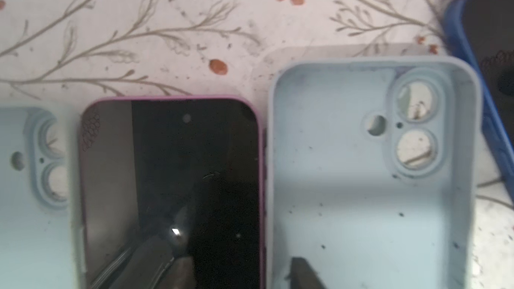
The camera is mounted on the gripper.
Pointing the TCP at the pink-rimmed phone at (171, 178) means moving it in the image up.
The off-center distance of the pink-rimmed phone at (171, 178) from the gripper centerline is 27 mm left.
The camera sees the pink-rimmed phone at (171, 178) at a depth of 99 mm.
